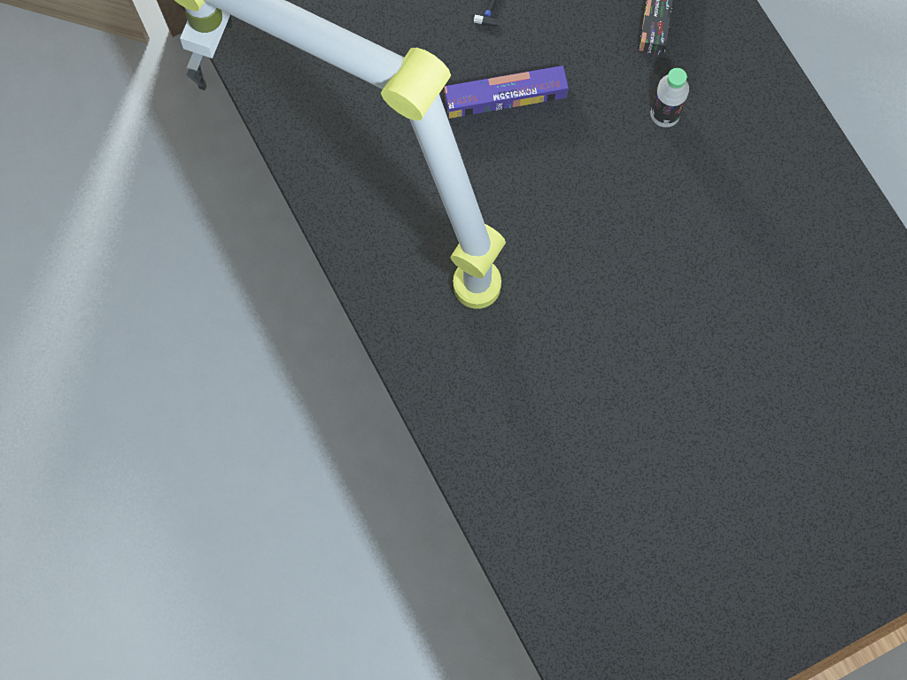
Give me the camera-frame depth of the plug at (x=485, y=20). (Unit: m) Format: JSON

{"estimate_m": 2.50}

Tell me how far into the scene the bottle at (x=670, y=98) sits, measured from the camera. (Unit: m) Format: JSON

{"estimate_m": 2.35}

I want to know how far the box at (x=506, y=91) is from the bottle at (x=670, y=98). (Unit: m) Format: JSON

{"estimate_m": 0.28}

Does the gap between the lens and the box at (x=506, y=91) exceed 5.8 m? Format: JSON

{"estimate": false}

